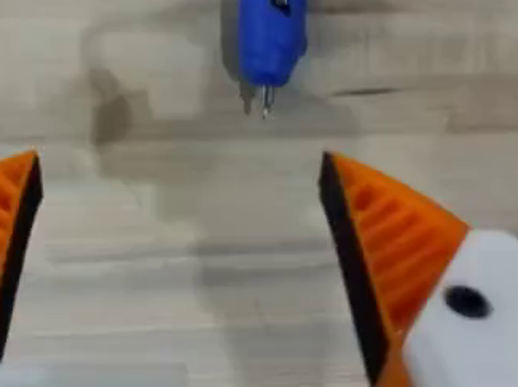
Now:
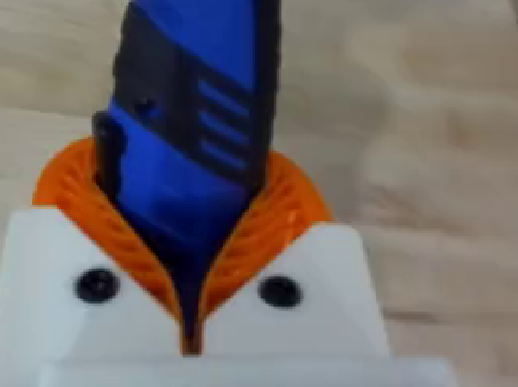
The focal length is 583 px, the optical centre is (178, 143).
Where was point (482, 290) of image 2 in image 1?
[425, 57]
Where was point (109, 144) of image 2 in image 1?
moved
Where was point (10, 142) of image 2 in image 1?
out of view
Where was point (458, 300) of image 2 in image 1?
[406, 68]
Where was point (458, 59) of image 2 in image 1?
out of view
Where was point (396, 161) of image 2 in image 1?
out of view
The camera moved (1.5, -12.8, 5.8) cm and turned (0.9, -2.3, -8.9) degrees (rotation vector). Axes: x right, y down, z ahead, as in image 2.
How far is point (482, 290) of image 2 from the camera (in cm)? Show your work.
Same point in image 1: (425, 57)
Lens distortion: small
Without the rotation = (425, 57) rotated by (-0.9, 2.3, 8.9) degrees = (462, 106)
Disparity in y = 106 - 290 = -184 px
Pixels from centre = 106 - 143 = -37 px
Depth = (focal length · move down - pixels from centre · move ahead) / disparity = (583 · (-12.8) - (-37) · 5.8) / (-184) = (-7462.4 - (-214.6)) / (-184) = -7247.8 / (-184) = 39.4 cm
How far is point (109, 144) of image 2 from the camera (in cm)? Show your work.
Same point in image 1: it moved, so can't triangulate
Estimated depth ≈ 16.8 cm
